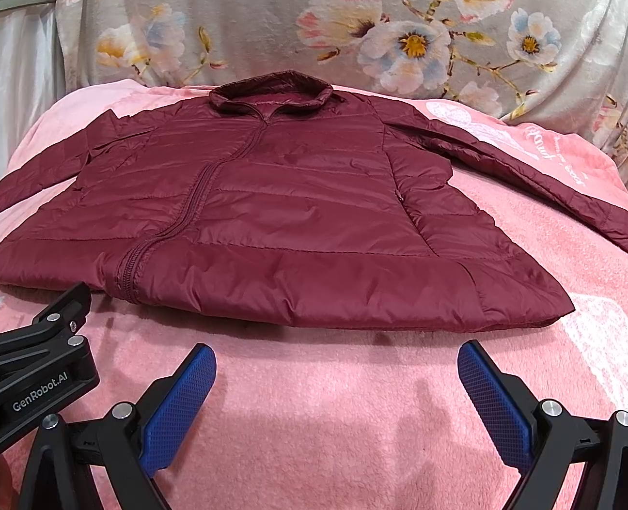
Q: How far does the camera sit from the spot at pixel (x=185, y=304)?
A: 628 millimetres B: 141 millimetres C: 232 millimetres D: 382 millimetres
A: B
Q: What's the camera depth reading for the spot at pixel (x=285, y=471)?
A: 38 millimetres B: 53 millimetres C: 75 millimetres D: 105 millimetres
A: D
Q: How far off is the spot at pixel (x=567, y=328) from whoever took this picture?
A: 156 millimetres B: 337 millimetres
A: A
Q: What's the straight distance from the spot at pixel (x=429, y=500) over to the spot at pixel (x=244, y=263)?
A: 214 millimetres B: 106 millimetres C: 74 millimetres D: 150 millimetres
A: D
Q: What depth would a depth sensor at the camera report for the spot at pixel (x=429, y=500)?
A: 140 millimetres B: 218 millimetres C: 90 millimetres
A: C
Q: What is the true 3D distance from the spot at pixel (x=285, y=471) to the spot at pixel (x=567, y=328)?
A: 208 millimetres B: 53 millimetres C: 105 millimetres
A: A
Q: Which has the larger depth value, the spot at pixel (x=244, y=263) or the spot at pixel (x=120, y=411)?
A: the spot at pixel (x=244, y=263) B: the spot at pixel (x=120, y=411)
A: A
